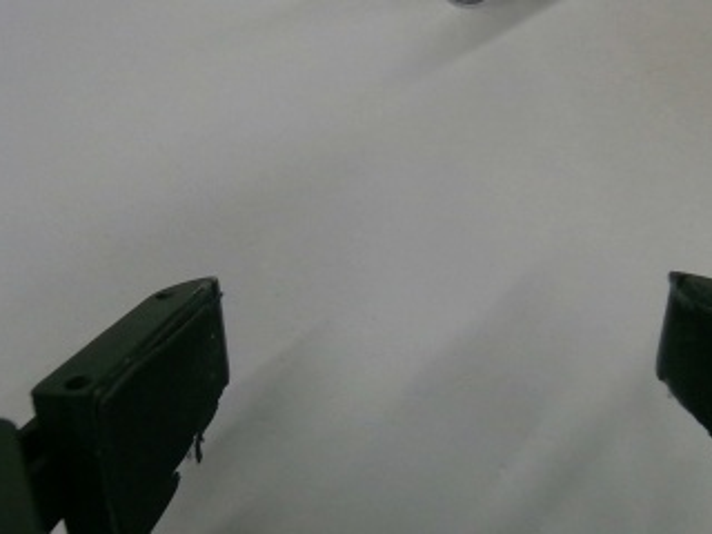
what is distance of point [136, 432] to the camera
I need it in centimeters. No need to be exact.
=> 7 cm
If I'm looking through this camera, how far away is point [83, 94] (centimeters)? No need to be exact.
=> 17 cm
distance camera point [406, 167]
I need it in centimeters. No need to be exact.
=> 16 cm
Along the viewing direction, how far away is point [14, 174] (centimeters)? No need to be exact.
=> 15 cm
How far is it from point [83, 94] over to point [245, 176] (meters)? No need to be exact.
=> 0.07 m
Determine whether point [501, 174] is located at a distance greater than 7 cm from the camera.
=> Yep
